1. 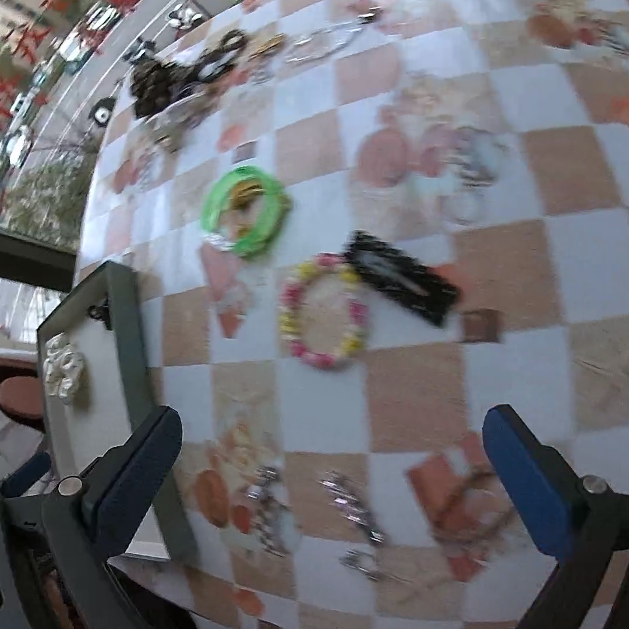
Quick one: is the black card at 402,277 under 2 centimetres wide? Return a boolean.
false
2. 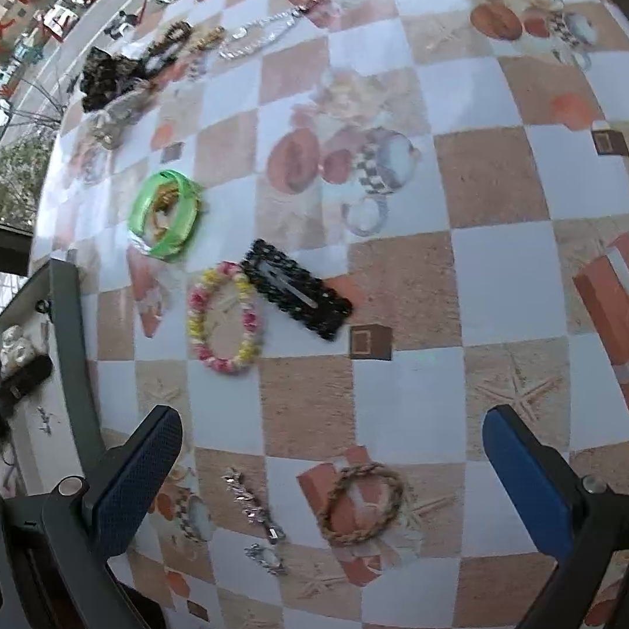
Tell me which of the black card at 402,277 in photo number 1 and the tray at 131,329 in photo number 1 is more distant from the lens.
My answer is the tray.
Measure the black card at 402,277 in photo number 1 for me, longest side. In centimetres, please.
I'd put the black card at 402,277 in photo number 1 at 7.9 centimetres.
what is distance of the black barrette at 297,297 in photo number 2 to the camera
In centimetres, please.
22.1 centimetres from the camera.
